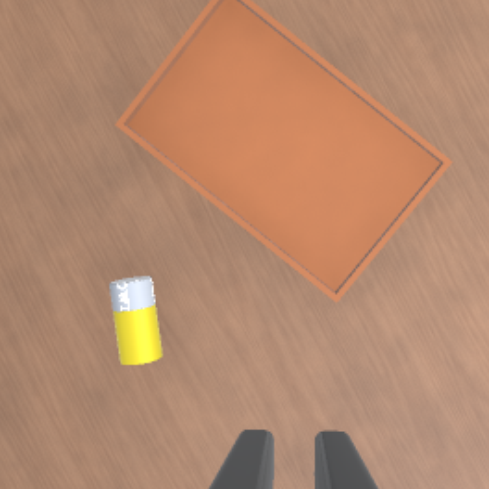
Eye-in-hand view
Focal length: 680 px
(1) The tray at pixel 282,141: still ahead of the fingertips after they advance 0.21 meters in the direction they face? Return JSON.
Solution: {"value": true}
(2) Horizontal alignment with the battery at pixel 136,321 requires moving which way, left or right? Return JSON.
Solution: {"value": "left"}
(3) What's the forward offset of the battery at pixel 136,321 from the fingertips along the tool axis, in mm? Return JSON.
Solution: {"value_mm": 267}
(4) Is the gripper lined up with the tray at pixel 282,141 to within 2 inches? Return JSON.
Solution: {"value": false}
